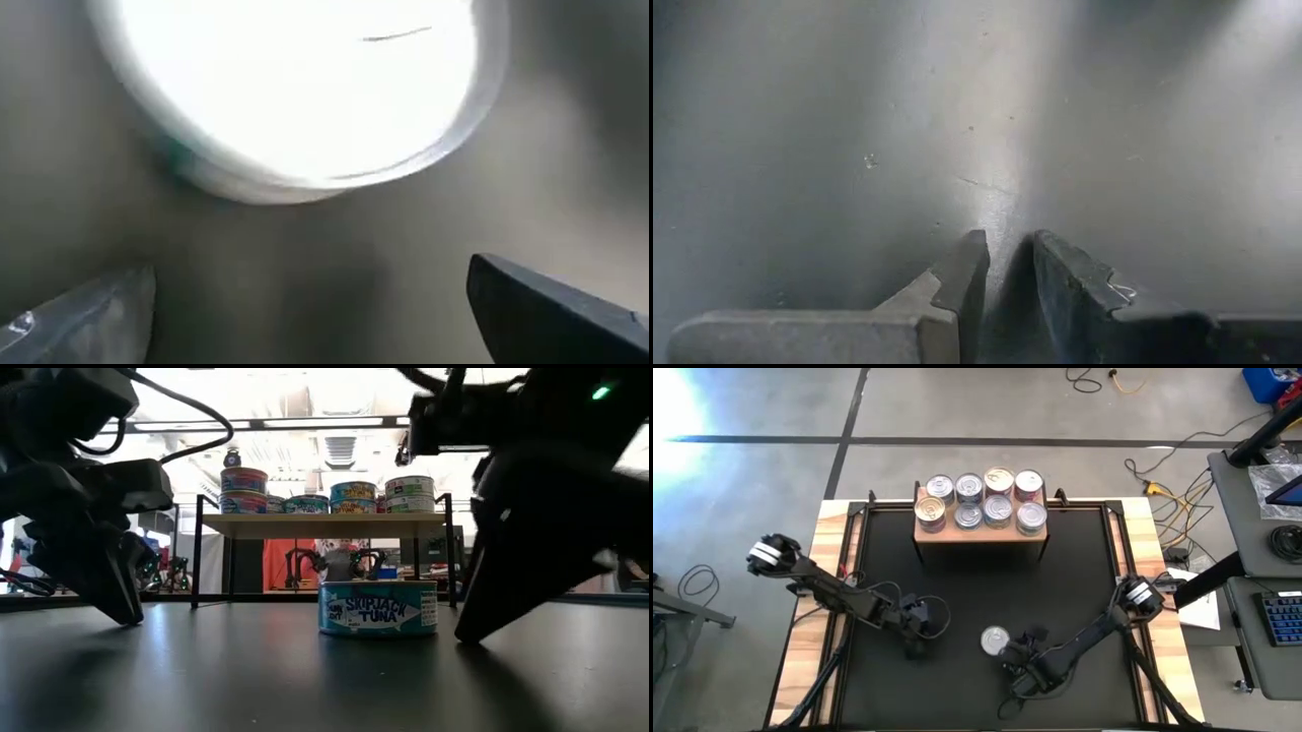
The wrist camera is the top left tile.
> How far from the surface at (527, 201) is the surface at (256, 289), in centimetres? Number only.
9.2
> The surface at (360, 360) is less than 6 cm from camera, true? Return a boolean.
false
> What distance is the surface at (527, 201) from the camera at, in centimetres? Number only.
15.5
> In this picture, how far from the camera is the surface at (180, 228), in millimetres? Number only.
114
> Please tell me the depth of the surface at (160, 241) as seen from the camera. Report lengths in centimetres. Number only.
11.1
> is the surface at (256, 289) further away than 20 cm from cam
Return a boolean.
false
